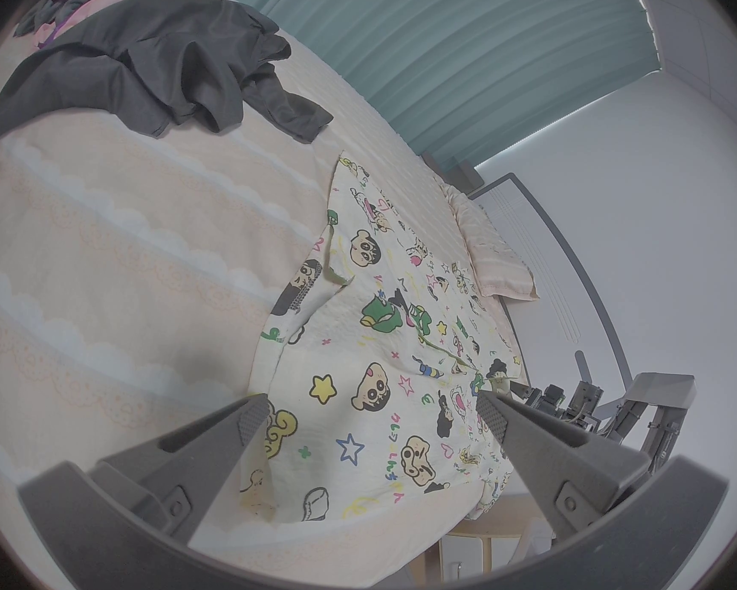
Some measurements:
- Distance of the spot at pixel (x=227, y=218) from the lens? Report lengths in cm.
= 14.6
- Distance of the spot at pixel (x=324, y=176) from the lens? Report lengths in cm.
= 26.8
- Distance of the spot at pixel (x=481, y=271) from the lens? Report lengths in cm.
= 78.4
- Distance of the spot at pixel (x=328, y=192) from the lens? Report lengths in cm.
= 25.8
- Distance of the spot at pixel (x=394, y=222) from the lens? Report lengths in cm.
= 35.5
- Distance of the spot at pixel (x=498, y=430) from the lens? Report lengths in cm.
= 7.4
